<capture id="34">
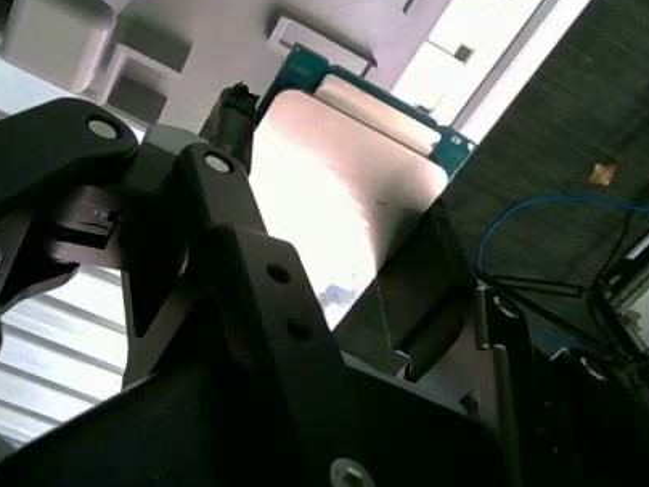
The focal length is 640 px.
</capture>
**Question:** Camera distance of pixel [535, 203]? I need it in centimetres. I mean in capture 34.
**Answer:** Approx. 139.9 centimeters.

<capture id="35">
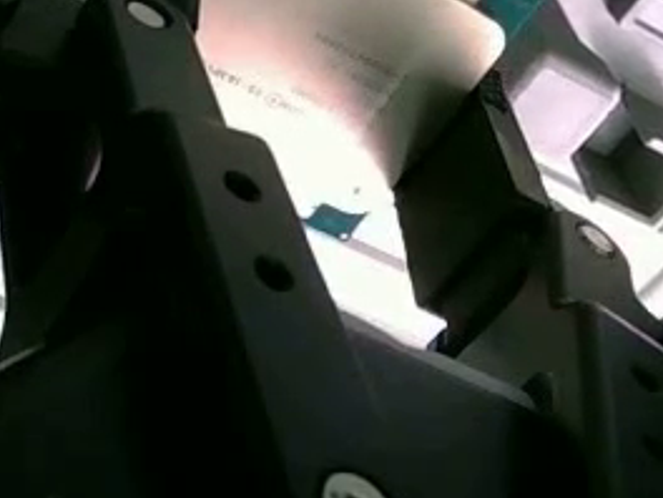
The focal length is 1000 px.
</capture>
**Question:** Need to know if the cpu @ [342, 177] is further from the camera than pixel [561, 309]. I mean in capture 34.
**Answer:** No.

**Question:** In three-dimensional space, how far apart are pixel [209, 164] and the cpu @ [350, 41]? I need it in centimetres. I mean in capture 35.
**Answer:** Approx. 6.1 centimeters.

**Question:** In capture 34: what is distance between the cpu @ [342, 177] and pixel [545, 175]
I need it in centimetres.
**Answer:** Approx. 130.6 centimeters.

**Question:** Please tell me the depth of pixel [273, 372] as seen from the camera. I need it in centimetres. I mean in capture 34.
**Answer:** Approx. 7.3 centimeters.

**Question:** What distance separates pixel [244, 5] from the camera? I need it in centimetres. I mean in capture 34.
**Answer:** Approx. 32.1 centimeters.

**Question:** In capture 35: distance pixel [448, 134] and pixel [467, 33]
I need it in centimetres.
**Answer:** Approx. 1.6 centimeters.

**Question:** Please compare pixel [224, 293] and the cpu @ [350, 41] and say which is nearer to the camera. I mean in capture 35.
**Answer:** Pixel [224, 293].

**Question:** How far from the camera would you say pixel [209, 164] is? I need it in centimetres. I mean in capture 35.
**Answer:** Approx. 8.9 centimeters.

